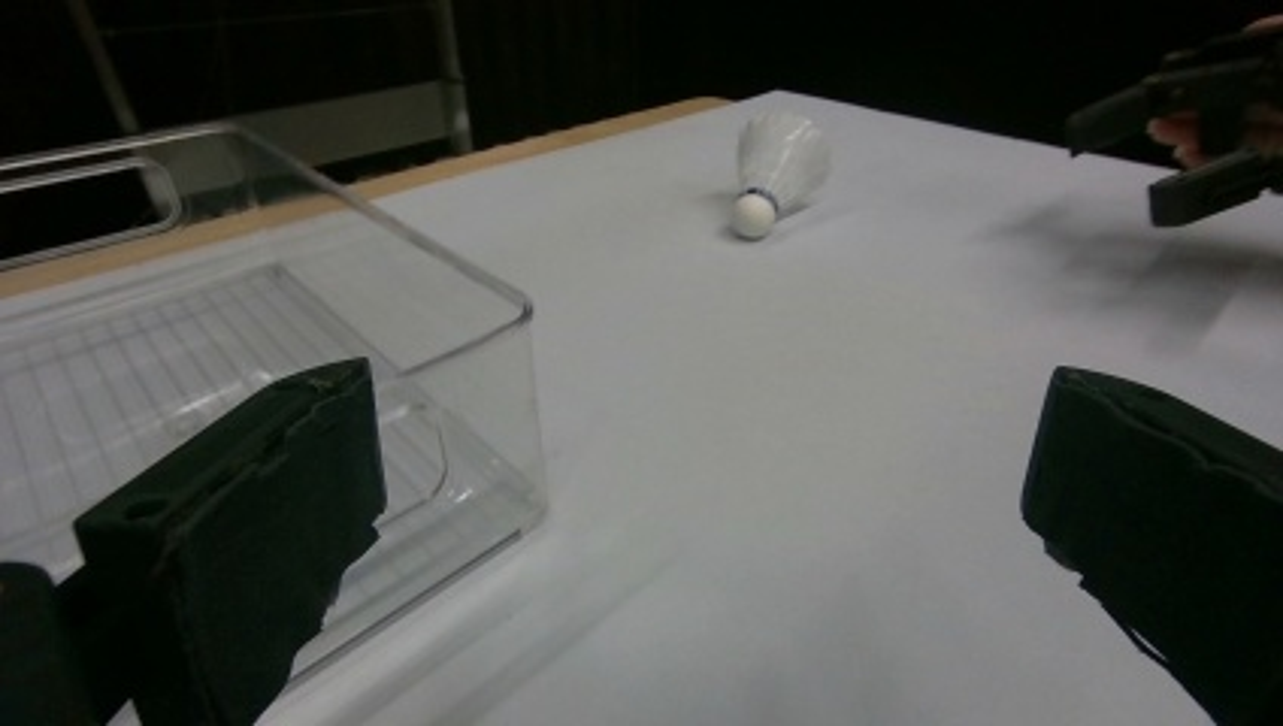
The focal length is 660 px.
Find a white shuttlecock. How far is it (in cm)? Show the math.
Position in the image: (785, 155)
Edge pixels: (779, 219), (788, 113)
Apparent size = √((788 − 779)² + (219 − 113)²) = 106 px
Physical size ≈ 6.7 cm
Distance from the camera = focal length × physical size / apparent size = 660 × 6.7 / 106 = 41.7 cm
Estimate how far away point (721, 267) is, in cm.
36.2
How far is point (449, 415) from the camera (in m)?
0.162
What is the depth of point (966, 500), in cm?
22.6
